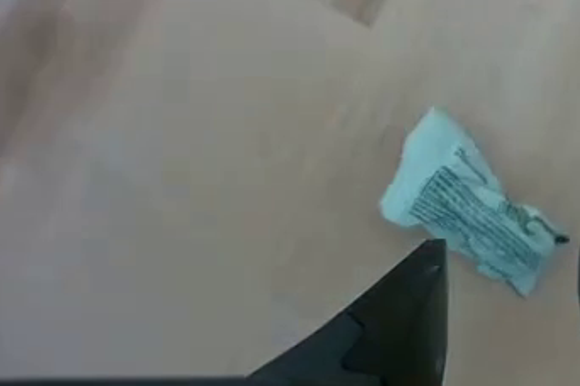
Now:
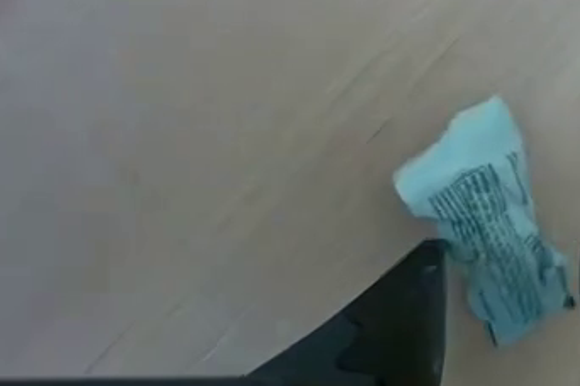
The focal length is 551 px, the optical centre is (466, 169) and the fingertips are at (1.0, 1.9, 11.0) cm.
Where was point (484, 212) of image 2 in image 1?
[456, 202]
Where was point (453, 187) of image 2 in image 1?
[423, 195]
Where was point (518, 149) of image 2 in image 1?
[464, 145]
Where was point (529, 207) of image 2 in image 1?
[492, 183]
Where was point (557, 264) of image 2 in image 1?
[534, 217]
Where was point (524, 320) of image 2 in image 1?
[530, 267]
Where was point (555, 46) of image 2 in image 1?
[502, 43]
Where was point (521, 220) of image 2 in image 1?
[488, 196]
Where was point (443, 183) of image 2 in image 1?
[415, 196]
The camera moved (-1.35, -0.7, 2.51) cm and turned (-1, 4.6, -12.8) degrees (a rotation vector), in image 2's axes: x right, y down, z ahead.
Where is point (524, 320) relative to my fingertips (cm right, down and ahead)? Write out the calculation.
In image 1: (530, 267)
Lens distortion: small
Without the rotation = (530, 267) rotated by (1, -4.6, 12.8) degrees = (464, 264)
Disparity in x = 464 - 524 = -60 px
Pixels from centre = 464 - 466 = -2 px
Depth = (focal length · move right - pixels from centre · move ahead) / disparity = (551 · (-1.35) - (-2) · 2.51) / (-60) = (-743.85 - (-5.02)) / (-60) = -738.83 / (-60) = 12.3 cm
Right of the camera = (x - centre x) · depth / focal length = (524 - 466) · 12.3 / 551 = 1.3 cm
Down from the camera = (y - centre y) · depth / focal length = (320 - 169) · 12.3 / 551 = 3.4 cm
Offset = (right, down, depth) - fingertips = (1.3, 3.4, 12.3) - (1.0, 1.9, 11.0) = (0.3, 1.5, 1.3) cm
Between the fingers? no
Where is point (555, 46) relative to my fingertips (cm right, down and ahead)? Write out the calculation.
In image 1: (502, 43)
Lens distortion: small
Without the rotation = (502, 43) rotated by (1, -4.6, 12.8) degrees = (486, 40)
Disparity in x = 486 - 555 = -69 px
Pixels from centre = 486 - 466 = 20 px
Depth = (focal length · move right - pixels from centre · move ahead) / disparity = (551 · (-1.35) - 20 · 2.51) / (-69) = (-743.85 - 50.2) / (-69) = -794.05 / (-69) = 11.5 cm
Right of the camera = (x - centre x) · depth / focal length = (555 - 466) · 11.5 / 551 = 1.9 cm
Down from the camera = (y - centre y) · depth / focal length = (46 - 169) · 11.5 / 551 = -2.6 cm
Offset = (right, down, depth) - fingertips = (1.9, -2.6, 11.5) - (1.0, 1.9, 11.0) = (0.9, -4.5, 0.5) cm
Between the fingers? no
